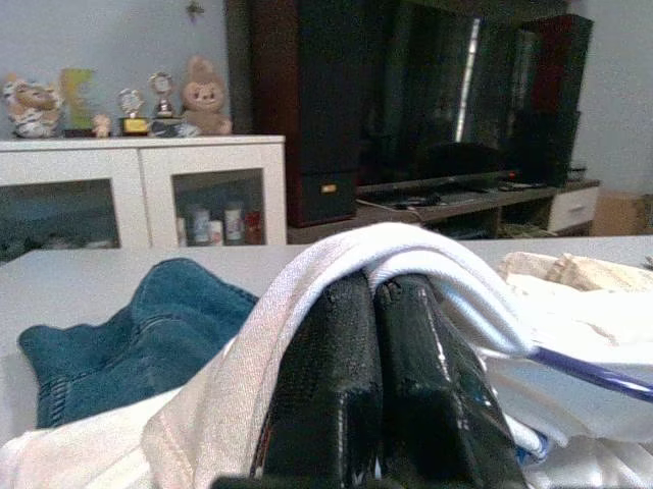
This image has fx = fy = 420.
Tell me if the spot at 121,132 is beyond 2 m from the camera. (Y/N)
=> N.
How far is the spot at 375,299 from me, looking through this camera (m)?
=> 0.079
Find the depth of the spot at 94,452. Report lengths in m.
=> 0.228
Depth reading at the spot at 206,471 (m)?
=> 0.081
